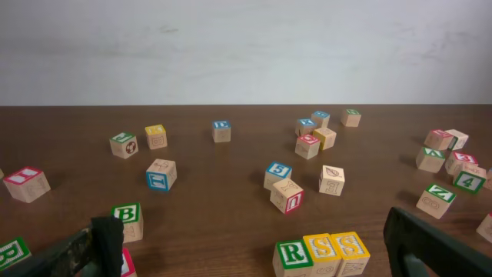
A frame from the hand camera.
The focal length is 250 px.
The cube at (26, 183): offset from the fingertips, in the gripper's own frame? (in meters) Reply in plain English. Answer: In the gripper's own frame, the offset from the fingertips to the cube at (26, 183) is 0.274 metres to the left, 0.113 metres down and 0.180 metres forward.
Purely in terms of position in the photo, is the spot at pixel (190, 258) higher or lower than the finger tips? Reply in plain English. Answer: The spot at pixel (190, 258) is lower in the photo.
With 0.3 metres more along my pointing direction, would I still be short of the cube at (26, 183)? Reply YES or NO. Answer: NO
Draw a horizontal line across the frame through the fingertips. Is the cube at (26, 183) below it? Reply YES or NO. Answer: NO.
